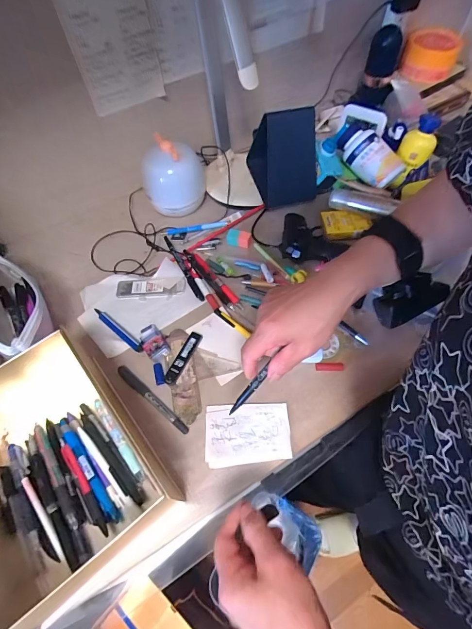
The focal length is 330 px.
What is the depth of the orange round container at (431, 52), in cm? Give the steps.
Edge pixels: (403, 52), (460, 52)
Physical size ≈ 13.1 cm
Size in the image = 460 − 403 = 57 px
Depth = focal length × physical size / size in the image = 330 × 13.1 / 57 = 75.8 cm
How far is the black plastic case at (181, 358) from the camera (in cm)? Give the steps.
Edge pixels: (198, 333), (167, 384)
Physical size ≈ 8.8 cm
Size in the image = √((198 − 167)² + (384 − 333)²) = 60 px
Depth = focal length × physical size / size in the image = 330 × 8.8 / 60 = 48.4 cm
